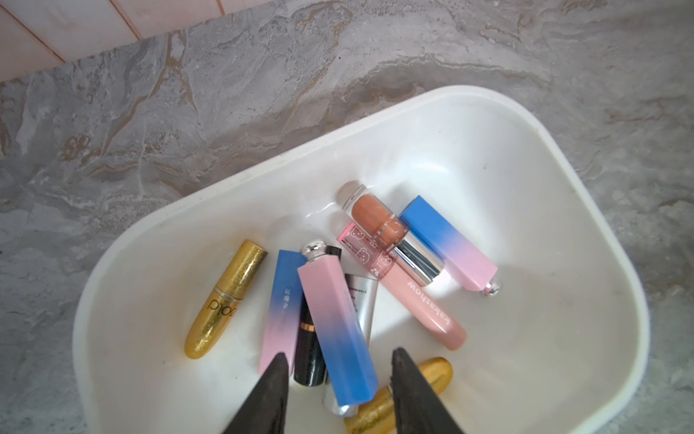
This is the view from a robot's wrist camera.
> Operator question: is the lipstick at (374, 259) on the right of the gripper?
yep
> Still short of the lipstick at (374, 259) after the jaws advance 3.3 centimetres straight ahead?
yep
